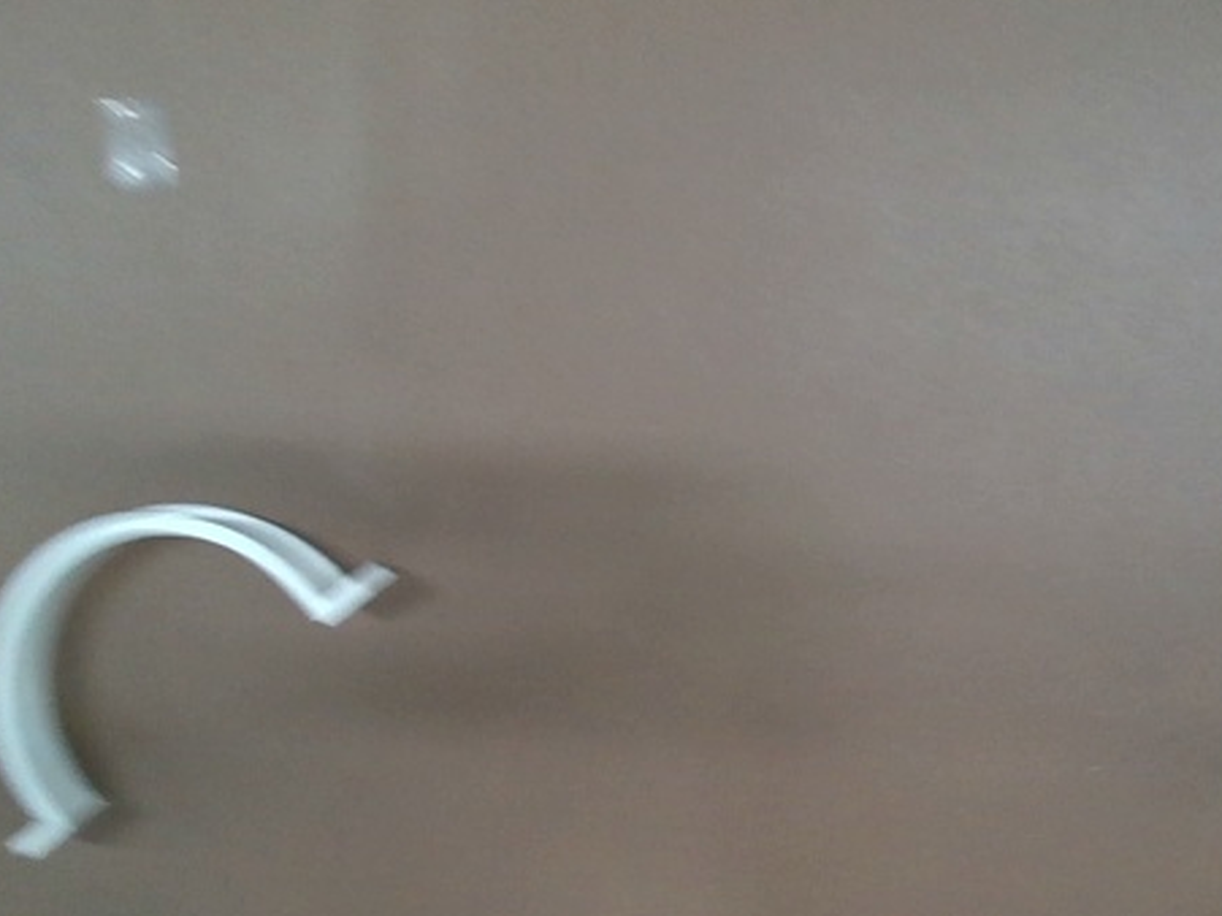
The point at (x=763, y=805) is 0 centimeters above the table.
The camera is 42 centimeters above the table.
